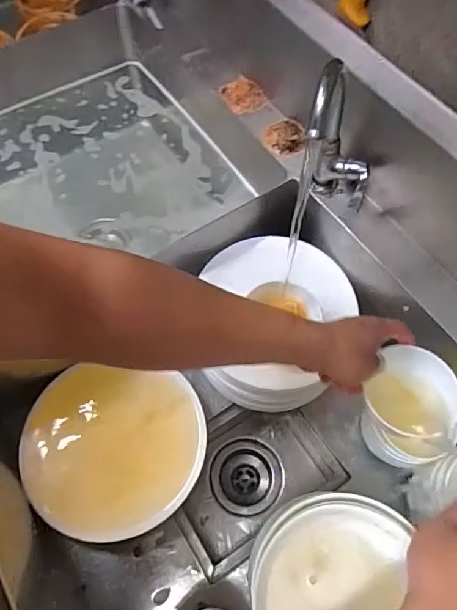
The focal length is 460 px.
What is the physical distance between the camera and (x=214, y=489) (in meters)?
0.744

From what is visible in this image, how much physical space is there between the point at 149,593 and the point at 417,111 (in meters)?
0.680

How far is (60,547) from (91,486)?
8.4 centimetres

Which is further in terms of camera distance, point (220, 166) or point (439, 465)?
point (220, 166)

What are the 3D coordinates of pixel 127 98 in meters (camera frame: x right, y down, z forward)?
(-0.200, -0.410, 0.917)

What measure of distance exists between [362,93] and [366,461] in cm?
50.3

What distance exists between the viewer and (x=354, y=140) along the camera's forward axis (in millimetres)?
604

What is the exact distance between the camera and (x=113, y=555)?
2.059ft

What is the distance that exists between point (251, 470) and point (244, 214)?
0.436m

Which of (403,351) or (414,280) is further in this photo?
(414,280)

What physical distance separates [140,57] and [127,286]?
768 millimetres

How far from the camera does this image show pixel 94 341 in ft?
1.143

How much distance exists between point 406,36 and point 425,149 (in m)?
0.123

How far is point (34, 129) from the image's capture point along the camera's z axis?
2.810 feet

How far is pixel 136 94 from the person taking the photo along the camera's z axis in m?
0.924

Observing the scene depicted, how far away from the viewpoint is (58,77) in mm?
898

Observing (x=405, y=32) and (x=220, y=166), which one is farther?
(x=220, y=166)

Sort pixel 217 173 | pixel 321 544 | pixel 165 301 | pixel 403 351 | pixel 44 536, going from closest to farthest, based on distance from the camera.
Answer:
1. pixel 165 301
2. pixel 321 544
3. pixel 403 351
4. pixel 44 536
5. pixel 217 173

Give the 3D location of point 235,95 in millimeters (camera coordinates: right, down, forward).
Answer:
(11, -332, 731)

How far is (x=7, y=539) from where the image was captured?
1.711 ft

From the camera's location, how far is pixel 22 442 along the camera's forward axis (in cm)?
65.4

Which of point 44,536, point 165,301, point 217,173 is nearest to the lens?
point 165,301

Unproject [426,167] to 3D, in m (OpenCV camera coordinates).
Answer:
(0.241, -0.168, 0.562)
